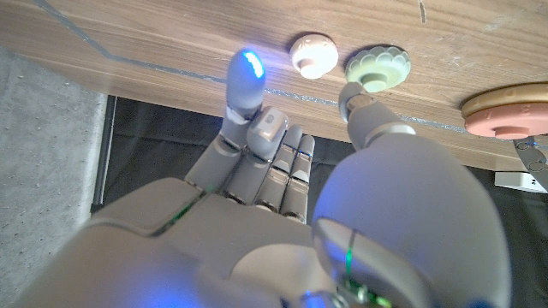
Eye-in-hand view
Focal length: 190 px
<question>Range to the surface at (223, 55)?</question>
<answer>around 24.4 centimetres</answer>
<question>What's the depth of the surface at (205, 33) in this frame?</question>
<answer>around 20.8 centimetres</answer>
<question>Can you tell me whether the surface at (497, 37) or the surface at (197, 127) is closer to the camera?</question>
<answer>the surface at (497, 37)</answer>
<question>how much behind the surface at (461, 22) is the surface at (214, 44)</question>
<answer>around 7.8 centimetres</answer>
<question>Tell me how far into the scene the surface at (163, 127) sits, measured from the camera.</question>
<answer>around 58.1 centimetres</answer>
